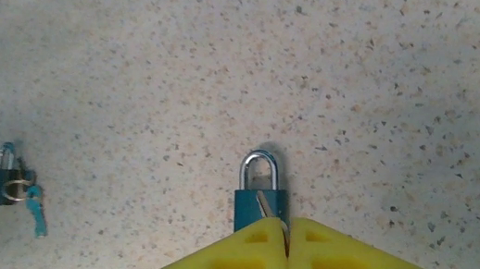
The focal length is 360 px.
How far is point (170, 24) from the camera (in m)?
0.227
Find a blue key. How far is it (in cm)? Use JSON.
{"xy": [33, 192], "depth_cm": 27.3}
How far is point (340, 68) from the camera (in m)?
0.159
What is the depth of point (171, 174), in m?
0.201
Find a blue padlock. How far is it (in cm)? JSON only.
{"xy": [247, 209], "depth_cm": 15.9}
